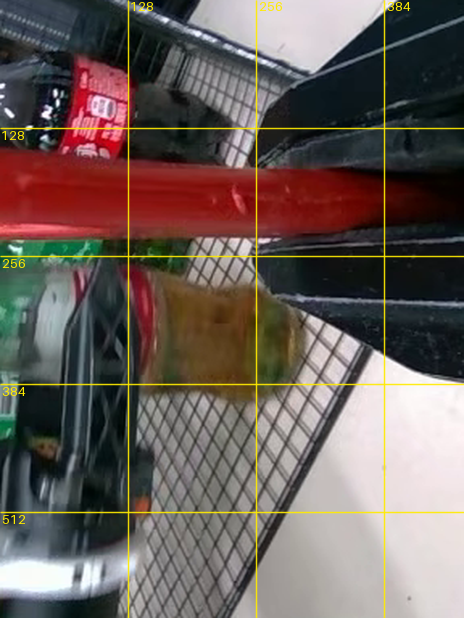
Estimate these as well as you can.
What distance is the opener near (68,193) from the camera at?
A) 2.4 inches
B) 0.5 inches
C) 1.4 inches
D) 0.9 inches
A)
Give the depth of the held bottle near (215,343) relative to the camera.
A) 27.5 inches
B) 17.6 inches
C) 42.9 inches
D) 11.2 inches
D)
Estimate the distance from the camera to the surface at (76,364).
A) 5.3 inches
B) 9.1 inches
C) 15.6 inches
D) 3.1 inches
B)
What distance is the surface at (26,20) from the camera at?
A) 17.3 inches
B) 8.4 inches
A)
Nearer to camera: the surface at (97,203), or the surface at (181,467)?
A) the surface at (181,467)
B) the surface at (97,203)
B)
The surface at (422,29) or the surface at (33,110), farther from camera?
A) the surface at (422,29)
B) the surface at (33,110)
B)
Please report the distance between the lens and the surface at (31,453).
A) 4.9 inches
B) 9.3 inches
B)
